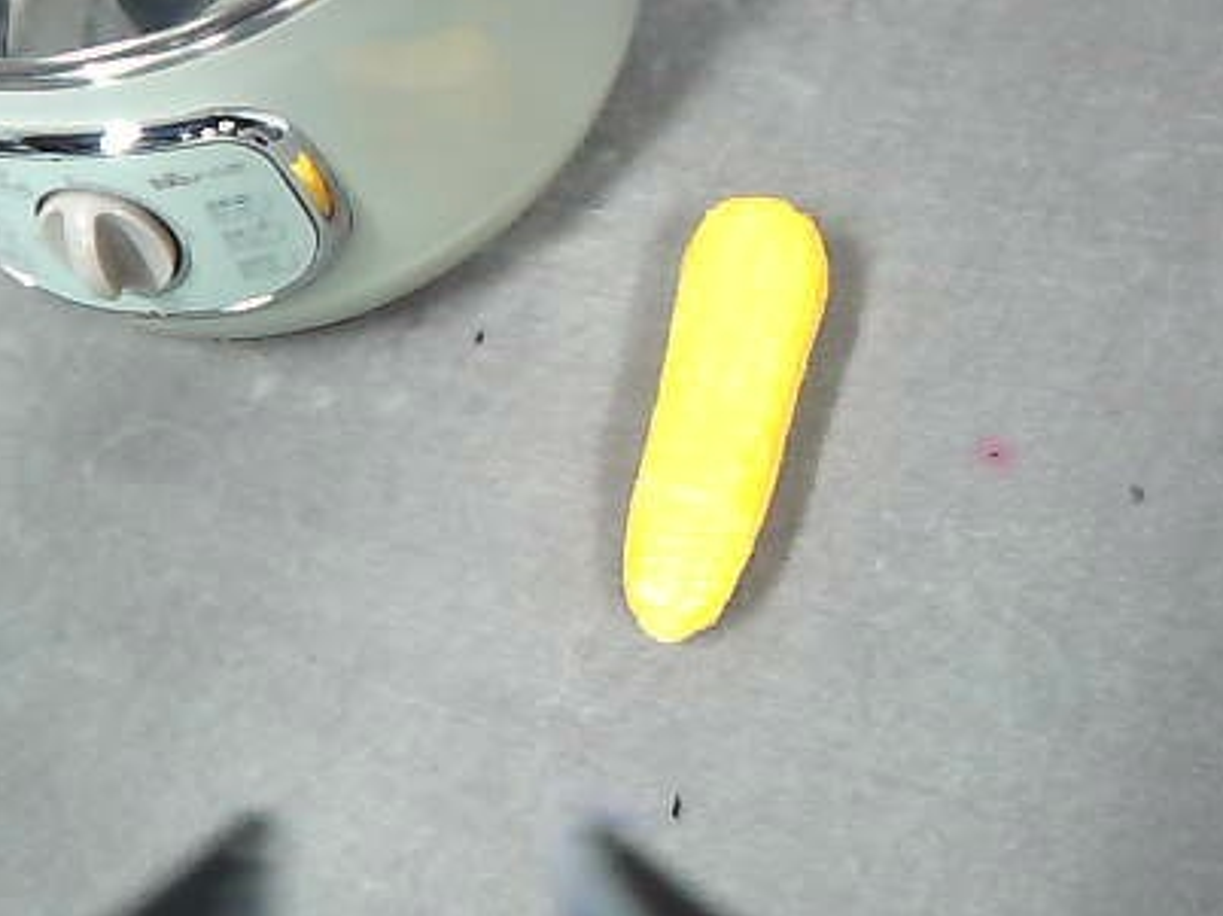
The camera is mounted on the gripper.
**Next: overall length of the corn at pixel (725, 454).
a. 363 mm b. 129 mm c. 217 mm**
b.

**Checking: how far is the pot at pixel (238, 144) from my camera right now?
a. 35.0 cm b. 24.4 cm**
a.

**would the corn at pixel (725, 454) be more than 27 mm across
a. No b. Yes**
b.

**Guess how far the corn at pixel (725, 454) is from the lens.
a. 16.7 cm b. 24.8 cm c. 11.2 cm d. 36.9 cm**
d.

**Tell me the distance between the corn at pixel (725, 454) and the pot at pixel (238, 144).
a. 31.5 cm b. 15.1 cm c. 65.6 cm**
b.

